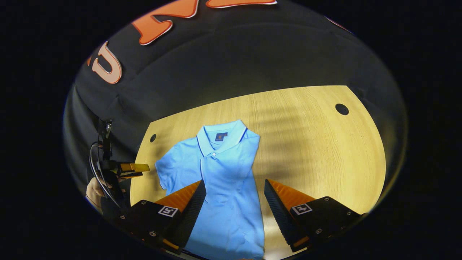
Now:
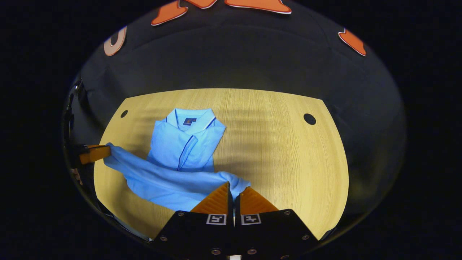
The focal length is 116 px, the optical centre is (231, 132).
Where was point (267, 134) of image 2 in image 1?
[304, 135]
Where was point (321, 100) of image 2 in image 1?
[345, 86]
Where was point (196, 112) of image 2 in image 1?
[225, 126]
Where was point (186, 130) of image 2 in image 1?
[220, 147]
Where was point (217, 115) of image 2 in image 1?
[248, 125]
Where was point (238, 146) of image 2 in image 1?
[277, 154]
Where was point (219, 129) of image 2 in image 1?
[253, 141]
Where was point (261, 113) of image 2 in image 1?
[293, 114]
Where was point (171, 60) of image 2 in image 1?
[183, 78]
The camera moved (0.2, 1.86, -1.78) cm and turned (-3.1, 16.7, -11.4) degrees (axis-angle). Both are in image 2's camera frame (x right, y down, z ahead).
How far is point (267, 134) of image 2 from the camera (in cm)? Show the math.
Match in image 1: (304, 135)
Lens distortion: too large to triangulate
Depth ≈ 32.6 cm
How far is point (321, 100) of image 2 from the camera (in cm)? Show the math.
Match in image 1: (345, 86)
Lens distortion: too large to triangulate
Depth ≈ 42.4 cm
